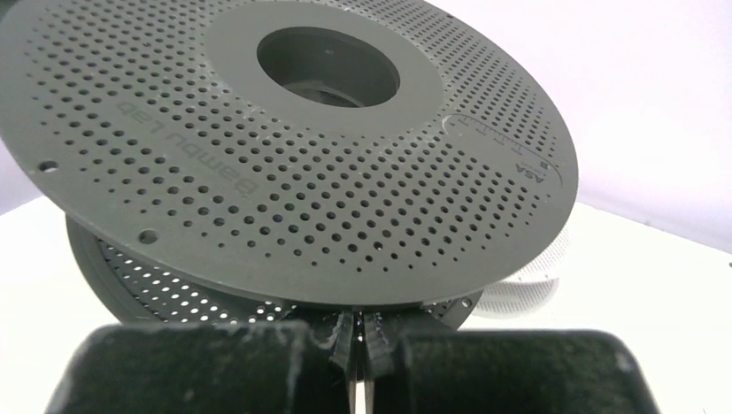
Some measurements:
the spot at <414, 279> depth: 9.2 centimetres
the spot at <161, 19> depth: 12.8 centimetres
the spot at <425, 256> depth: 9.7 centimetres
the spot at <545, 256> depth: 41.2 centimetres
the spot at <665, 122> depth: 51.4 centimetres
the spot at <578, 67> depth: 53.0 centimetres
the spot at <323, 95> depth estimate: 16.9 centimetres
